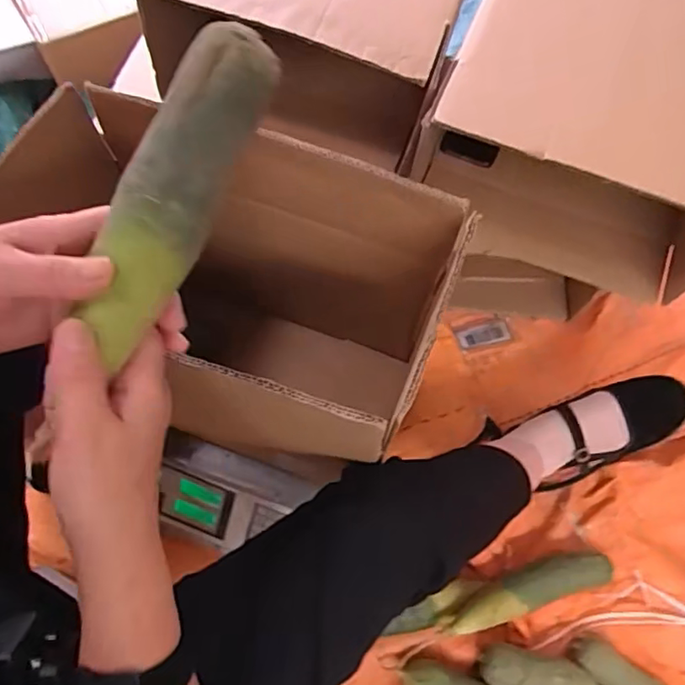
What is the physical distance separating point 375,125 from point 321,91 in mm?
97

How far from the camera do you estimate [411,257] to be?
0.54 metres

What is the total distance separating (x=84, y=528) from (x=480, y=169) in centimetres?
70.6

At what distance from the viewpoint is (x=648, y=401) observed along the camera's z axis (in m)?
0.73

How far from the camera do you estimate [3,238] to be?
0.29m

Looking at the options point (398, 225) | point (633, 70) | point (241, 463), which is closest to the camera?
point (398, 225)

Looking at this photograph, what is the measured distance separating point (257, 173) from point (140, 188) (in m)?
0.22

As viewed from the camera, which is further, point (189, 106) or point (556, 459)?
point (556, 459)

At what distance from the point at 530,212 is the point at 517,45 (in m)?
0.25

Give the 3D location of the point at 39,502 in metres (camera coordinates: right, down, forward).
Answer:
(-0.401, 0.213, 0.771)

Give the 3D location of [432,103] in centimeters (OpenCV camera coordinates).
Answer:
(10.0, -26.3, 63.9)

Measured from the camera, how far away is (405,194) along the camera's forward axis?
0.45 m

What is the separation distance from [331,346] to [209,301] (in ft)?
0.58

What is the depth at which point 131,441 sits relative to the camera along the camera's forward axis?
286 mm

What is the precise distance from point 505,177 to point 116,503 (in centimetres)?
69.2

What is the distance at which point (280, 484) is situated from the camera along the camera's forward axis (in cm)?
69.4

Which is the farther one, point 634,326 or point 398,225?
point 634,326

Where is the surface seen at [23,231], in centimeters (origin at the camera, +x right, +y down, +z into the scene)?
(-16.5, -5.7, 30.0)

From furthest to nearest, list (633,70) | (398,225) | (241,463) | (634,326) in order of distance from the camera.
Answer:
(634,326) → (633,70) → (241,463) → (398,225)

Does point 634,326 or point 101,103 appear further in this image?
point 634,326

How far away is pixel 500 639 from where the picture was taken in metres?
0.74

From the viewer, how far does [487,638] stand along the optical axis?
0.74 meters

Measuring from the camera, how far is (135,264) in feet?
0.96
